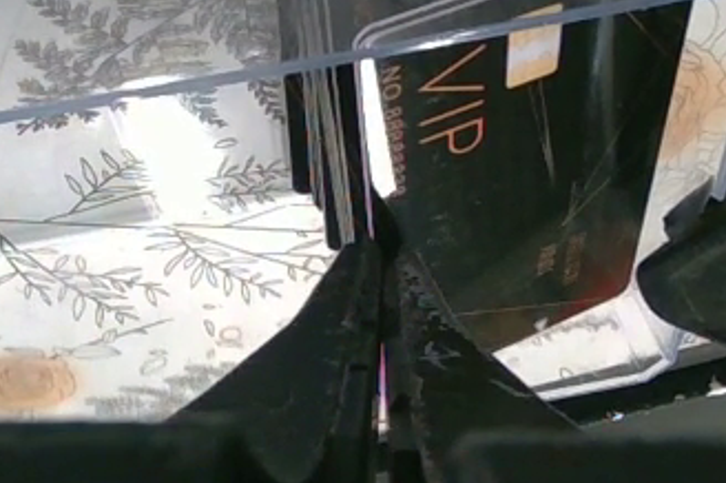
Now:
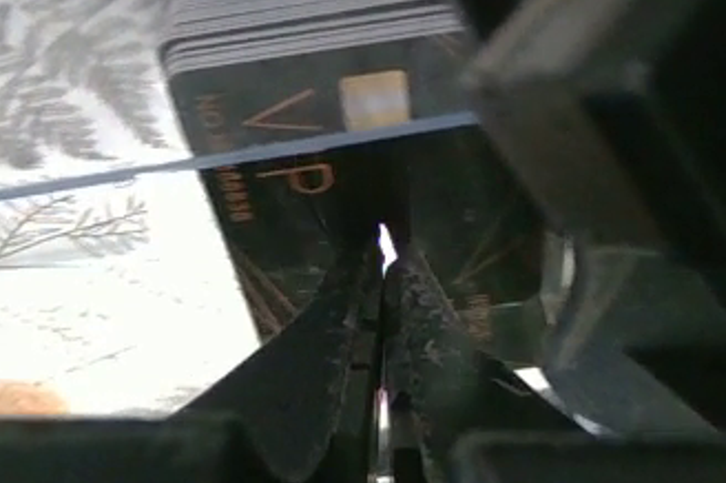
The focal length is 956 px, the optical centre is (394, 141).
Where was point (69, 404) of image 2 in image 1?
[83, 381]
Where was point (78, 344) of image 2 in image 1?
[115, 314]
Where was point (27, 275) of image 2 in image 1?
[93, 235]
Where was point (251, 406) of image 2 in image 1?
on the gripper
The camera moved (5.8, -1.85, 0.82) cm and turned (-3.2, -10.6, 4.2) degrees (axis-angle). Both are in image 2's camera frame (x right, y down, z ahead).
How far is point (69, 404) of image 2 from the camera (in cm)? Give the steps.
Match in image 1: (83, 381)
Lens distortion: small
Corrected for the turn = (83, 381) rotated by (3.2, 10.6, -4.2) degrees = (287, 331)
Disparity in x = 287 - 69 = 218 px
Pixels from centre = 287 - 394 = -107 px
Depth = (focal length * move right - pixels from centre * move ahead) / disparity = (956 * 5.8 - (-107) * 0.82) / 218 = (5544.8 - (-87.74)) / 218 = 5632.54 / 218 = 25.8 cm
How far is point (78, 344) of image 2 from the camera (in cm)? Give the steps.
Match in image 1: (115, 314)
Lens distortion: small
Corrected for the turn = (115, 314) rotated by (3.2, 10.6, -4.2) degrees = (311, 267)
Disparity in x = 311 - 78 = 233 px
Pixels from centre = 311 - 394 = -83 px
Depth = (focal length * move right - pixels from centre * move ahead) / disparity = (956 * 5.8 - (-83) * 0.82) / 233 = (5544.8 - (-68.06)) / 233 = 5612.86 / 233 = 24.1 cm
